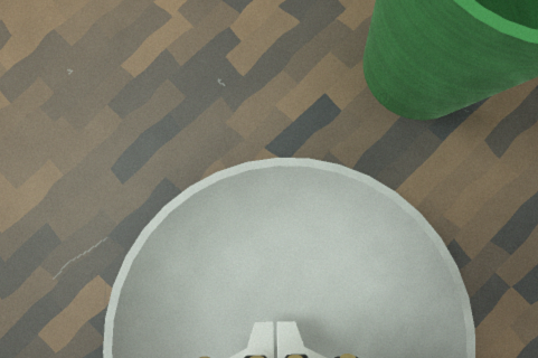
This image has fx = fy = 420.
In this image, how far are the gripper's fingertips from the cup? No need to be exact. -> 4 inches.
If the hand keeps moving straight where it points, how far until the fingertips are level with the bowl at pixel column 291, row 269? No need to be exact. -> 1 inch.
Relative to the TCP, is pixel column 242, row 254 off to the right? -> No.
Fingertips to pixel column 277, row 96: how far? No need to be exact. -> 4 inches.
